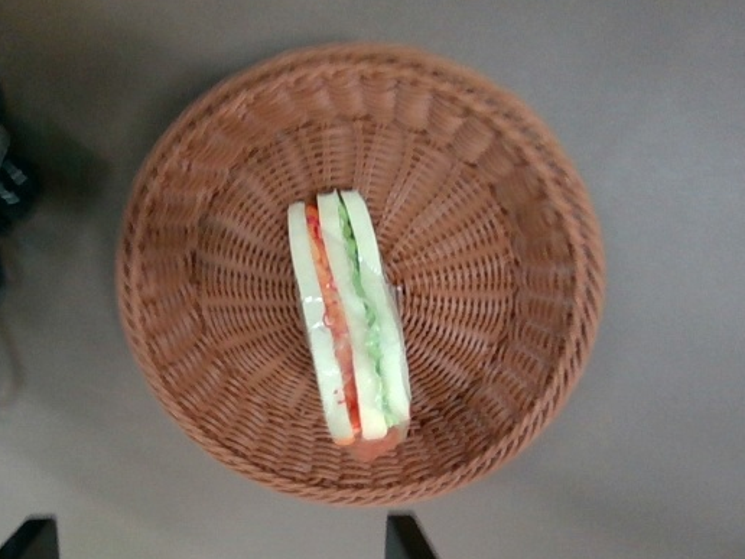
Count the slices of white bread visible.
Three slices
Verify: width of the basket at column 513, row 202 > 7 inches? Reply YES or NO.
YES
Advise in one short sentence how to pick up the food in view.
Grip it gently across its narrow sides so the soft bread isn't crushed.
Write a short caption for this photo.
Wrapped sandwich in a wicker basket
